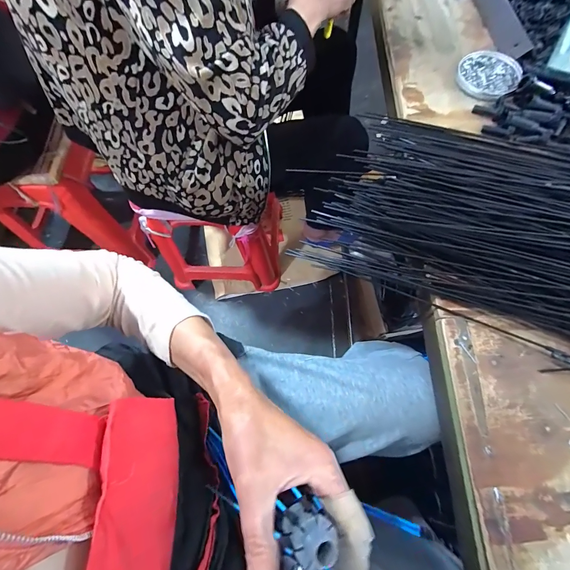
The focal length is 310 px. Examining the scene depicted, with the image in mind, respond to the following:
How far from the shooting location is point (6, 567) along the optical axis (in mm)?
136

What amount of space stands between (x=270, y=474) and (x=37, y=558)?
12.6 centimetres

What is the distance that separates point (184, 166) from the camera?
0.56m

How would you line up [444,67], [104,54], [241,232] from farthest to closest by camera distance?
[241,232], [444,67], [104,54]

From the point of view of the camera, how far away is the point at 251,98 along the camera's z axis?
414mm

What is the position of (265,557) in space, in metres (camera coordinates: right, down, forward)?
(-0.011, 0.160, 0.181)

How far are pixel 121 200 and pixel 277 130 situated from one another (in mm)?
976

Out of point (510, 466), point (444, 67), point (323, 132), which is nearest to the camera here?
point (510, 466)

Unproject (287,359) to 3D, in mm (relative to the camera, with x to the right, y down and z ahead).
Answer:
(4, 107, 438)

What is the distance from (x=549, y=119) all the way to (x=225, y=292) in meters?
0.93

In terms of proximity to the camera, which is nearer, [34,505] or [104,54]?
[34,505]

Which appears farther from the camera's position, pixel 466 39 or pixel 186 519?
pixel 466 39

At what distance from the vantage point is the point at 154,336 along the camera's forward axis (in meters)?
0.32

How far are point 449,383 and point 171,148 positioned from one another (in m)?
0.55

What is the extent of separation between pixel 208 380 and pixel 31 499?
129 mm

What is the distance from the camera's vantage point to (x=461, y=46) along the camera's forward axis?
1.627 ft

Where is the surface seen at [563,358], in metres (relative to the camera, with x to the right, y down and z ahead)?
(0.285, 0.075, 0.317)

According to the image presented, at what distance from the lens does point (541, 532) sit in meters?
0.28

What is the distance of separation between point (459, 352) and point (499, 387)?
50 millimetres

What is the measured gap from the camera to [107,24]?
0.39 meters

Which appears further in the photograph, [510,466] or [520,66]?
[520,66]

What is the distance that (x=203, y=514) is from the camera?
0.37 meters

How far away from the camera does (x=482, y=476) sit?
29.3cm
